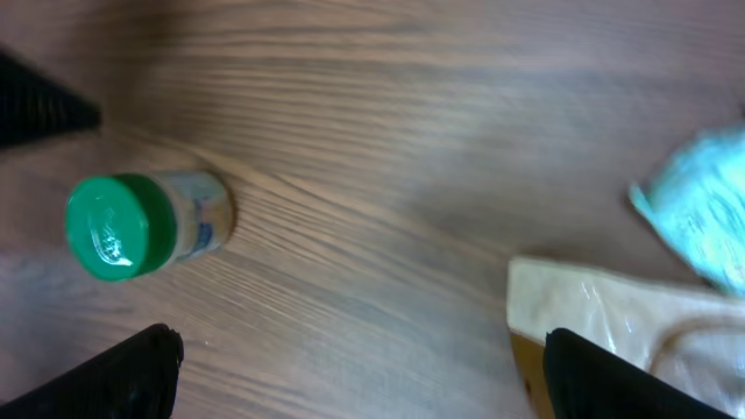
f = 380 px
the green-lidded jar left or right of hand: left
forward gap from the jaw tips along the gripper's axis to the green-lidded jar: 12.2 cm
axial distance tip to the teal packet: 10.1 cm
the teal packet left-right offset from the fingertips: 16.0 cm right
